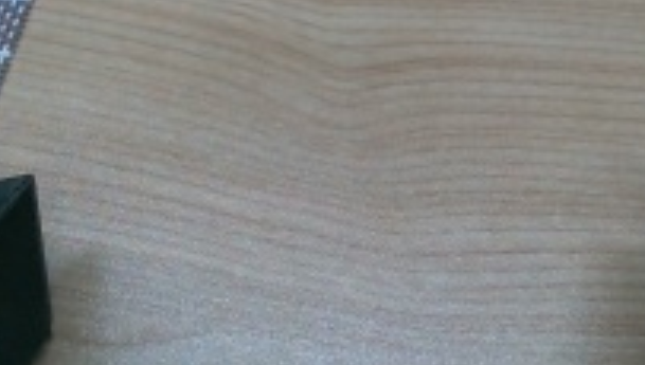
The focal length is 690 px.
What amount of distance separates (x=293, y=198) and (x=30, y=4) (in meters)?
0.06

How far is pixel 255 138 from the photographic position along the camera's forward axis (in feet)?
0.37

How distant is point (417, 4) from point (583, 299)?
0.06m

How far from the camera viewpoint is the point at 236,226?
0.11 meters

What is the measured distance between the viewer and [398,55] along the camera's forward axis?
0.12 meters

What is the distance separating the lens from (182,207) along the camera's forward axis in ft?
0.35

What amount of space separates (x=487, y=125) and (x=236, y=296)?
0.05 meters

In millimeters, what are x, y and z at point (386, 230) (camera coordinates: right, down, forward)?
(10, 7, 107)

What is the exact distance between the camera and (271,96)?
116 mm

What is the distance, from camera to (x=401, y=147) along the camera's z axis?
0.371ft

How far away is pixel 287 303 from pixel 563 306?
40 mm

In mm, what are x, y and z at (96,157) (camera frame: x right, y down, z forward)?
(-37, -4, 111)

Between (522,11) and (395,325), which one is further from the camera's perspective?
(522,11)

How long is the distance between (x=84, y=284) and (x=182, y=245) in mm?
15

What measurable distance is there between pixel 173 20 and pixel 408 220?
5.5cm

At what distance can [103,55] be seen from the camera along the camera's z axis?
0.12 meters

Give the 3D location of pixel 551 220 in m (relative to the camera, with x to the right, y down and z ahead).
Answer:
(0.035, 0.006, 0.109)

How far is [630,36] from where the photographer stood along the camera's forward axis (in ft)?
0.41

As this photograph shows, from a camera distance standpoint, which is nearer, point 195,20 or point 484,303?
point 484,303

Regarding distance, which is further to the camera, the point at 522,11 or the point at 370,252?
the point at 522,11

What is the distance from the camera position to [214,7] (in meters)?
0.12
